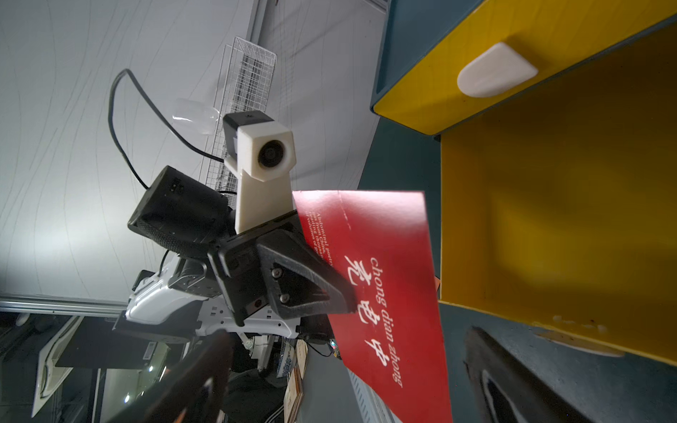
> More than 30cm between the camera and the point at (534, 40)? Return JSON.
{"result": false}
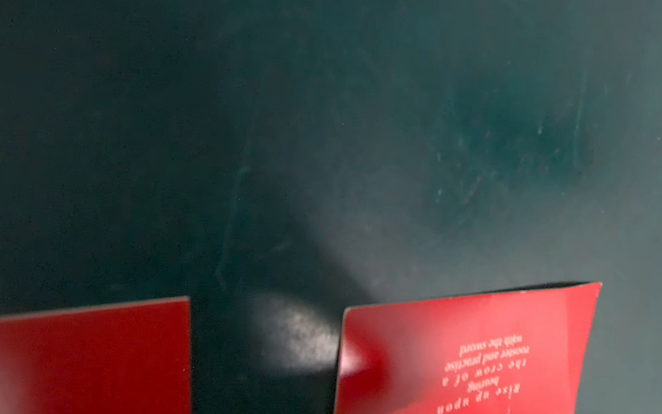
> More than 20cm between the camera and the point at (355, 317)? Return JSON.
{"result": false}
